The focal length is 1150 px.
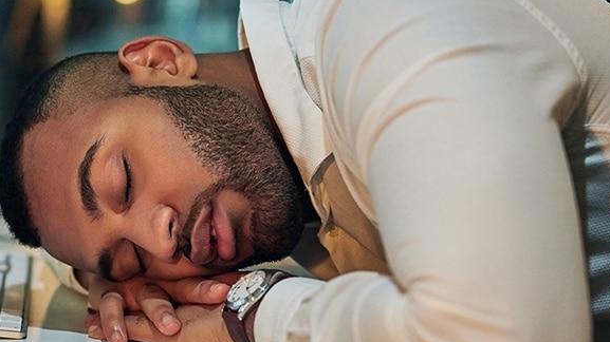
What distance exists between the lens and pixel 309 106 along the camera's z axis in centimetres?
120

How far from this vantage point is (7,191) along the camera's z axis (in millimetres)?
1340

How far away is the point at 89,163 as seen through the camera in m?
1.18

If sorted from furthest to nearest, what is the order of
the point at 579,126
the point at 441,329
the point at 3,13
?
1. the point at 3,13
2. the point at 579,126
3. the point at 441,329

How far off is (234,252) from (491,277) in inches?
15.7

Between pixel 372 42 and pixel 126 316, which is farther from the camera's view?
pixel 126 316

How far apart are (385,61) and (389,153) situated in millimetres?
88

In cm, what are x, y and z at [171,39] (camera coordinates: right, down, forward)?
(-16, -16, 140)

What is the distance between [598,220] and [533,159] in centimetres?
26

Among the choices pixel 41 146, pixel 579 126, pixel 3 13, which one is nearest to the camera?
pixel 579 126

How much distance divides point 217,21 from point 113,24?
31 cm

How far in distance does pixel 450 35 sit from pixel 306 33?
27 centimetres

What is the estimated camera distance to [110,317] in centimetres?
116

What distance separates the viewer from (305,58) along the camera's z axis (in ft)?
3.88

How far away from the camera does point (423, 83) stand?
2.99ft

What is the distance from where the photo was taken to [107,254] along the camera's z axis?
1194mm

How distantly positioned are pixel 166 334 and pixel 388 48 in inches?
14.7

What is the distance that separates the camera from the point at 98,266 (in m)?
1.21

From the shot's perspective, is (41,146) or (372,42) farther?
(41,146)

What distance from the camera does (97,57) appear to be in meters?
1.39

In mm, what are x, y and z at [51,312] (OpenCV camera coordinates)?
(-294, 166, 1317)

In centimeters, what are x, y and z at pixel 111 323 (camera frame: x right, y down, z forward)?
(-20, 15, 115)
